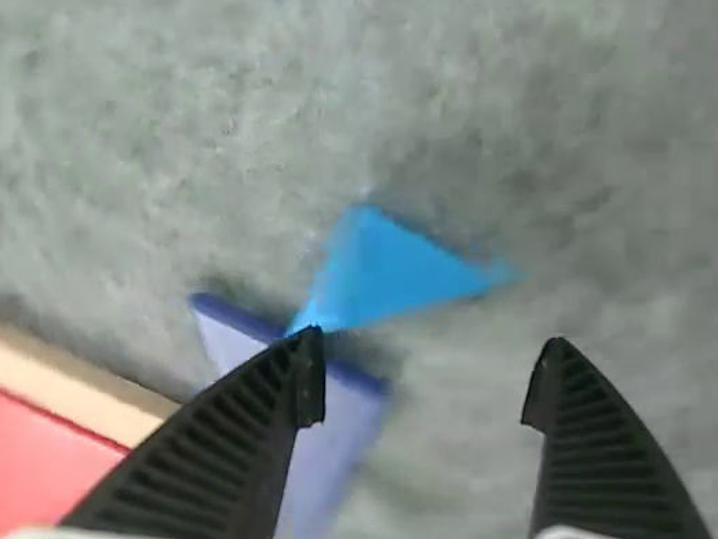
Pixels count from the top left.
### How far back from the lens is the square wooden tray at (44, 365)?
14.2 cm

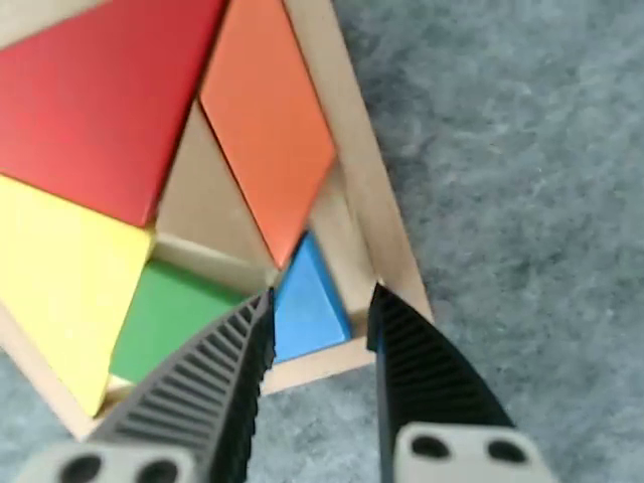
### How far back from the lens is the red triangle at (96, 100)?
10.8 cm

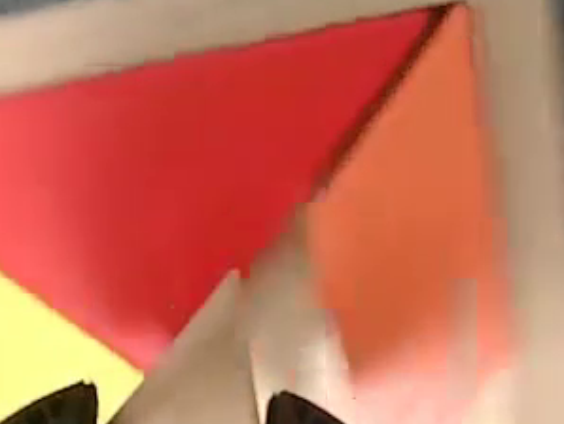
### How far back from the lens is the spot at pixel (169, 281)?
13.4 cm

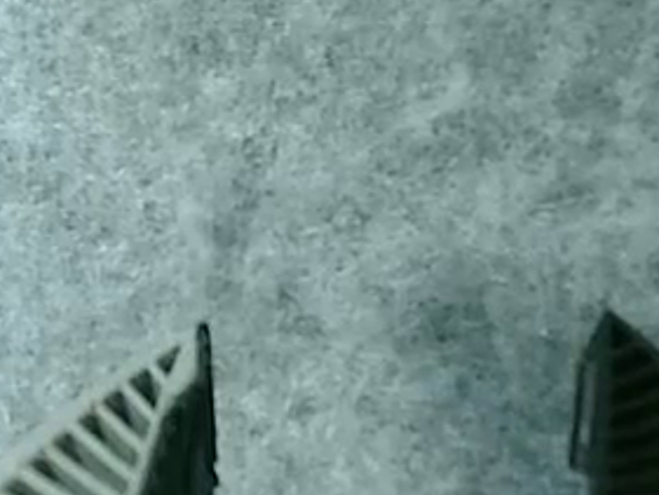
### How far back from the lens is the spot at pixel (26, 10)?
18.6 cm

